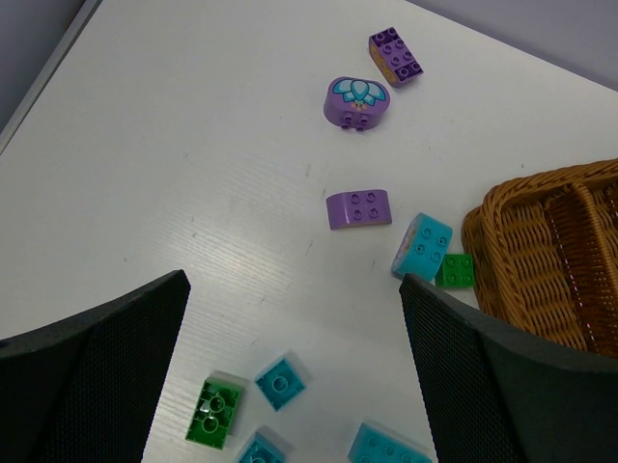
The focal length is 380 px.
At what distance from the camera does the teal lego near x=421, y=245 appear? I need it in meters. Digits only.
0.337

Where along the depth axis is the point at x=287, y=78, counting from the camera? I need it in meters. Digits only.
0.401

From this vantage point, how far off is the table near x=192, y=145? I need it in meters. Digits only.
0.373

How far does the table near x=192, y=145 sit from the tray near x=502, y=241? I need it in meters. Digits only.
0.300

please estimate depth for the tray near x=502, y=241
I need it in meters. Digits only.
0.320

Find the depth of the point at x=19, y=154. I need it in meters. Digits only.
0.353

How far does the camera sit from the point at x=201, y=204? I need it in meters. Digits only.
0.361

